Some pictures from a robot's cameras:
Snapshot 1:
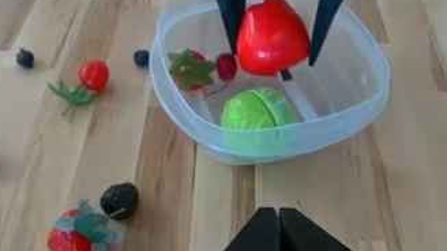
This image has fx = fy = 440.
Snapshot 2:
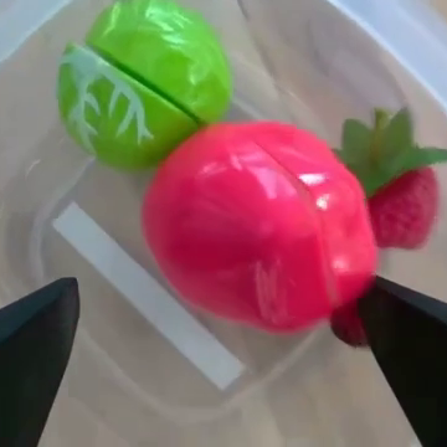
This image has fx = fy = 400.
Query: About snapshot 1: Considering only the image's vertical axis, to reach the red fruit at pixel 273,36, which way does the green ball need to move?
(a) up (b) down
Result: (a)
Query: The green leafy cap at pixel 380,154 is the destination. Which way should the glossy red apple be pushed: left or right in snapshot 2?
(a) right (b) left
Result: (a)
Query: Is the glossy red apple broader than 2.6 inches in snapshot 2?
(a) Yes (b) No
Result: (b)
